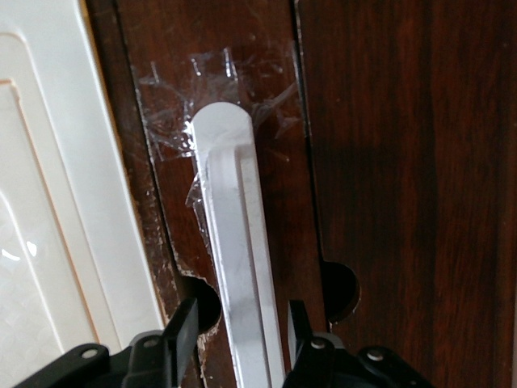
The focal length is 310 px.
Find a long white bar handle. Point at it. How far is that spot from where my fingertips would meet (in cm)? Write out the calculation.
Where the fingertips would meet: pixel (237, 298), depth ≈ 16.3 cm
Long white bar handle: pixel (221, 128), depth ≈ 15.1 cm
Forward = object depth - fingertip depth = 15.1 - 16.3 = -1.2 cm
Right of the fingertips ≈ -0.7 cm
Down from the fingertips ≈ -8.6 cm
Distance = sqrt(forward^2 + right^2 + down^2) = sqrt((-1.2)^2 + (-0.7)^2 + (-8.6)^2) = 8.7 cm
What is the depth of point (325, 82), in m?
0.154
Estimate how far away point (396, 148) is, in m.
0.163
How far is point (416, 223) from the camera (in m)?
0.174
